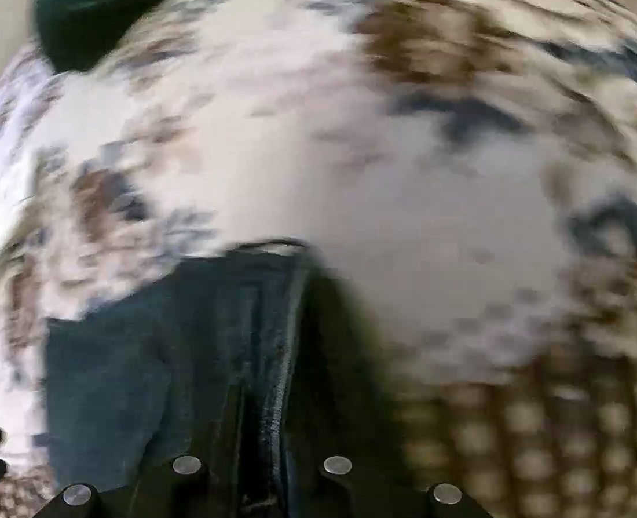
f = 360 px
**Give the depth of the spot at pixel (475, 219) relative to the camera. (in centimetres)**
approx. 25.1 centimetres

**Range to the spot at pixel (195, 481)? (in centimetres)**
approx. 6.7 centimetres

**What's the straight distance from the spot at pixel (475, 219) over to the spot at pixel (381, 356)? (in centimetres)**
approx. 12.5 centimetres

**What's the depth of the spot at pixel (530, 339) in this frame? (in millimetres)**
approx. 220 millimetres

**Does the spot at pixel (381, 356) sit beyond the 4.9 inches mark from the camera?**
yes

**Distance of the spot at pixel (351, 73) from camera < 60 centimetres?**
yes

